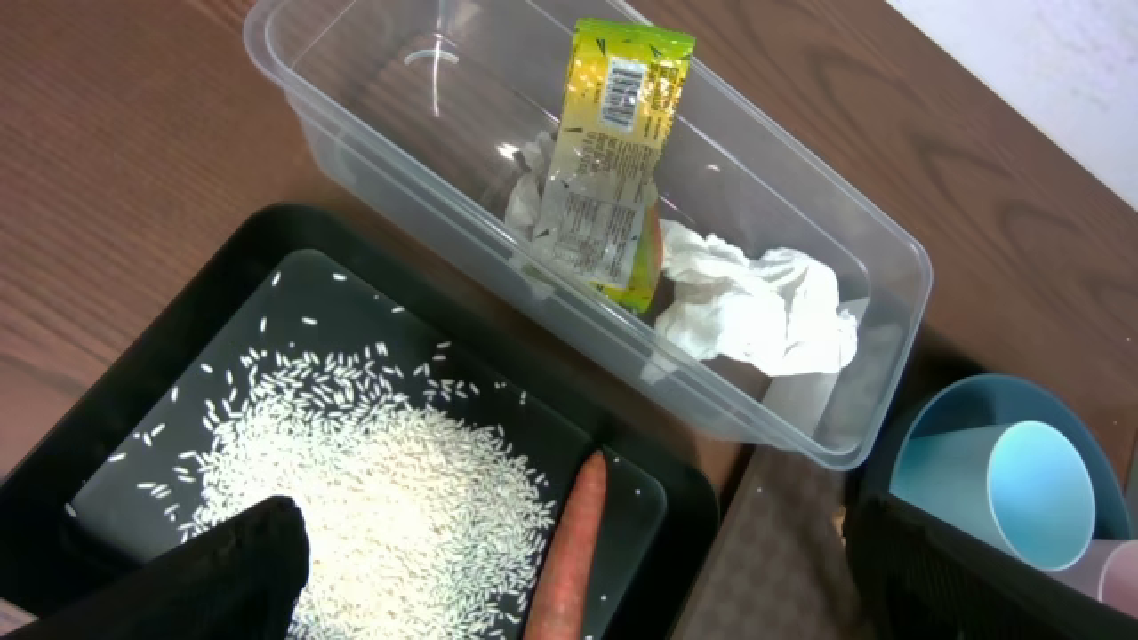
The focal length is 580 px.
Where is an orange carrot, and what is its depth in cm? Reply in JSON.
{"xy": [559, 576], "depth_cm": 28.4}
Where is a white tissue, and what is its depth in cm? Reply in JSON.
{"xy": [753, 312], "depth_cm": 30.6}
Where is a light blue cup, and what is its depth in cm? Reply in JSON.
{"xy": [957, 486], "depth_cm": 31.2}
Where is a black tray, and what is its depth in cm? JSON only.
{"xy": [64, 553], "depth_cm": 24.2}
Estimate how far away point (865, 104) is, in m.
0.442
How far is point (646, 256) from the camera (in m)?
0.295
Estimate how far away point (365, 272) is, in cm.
29.8
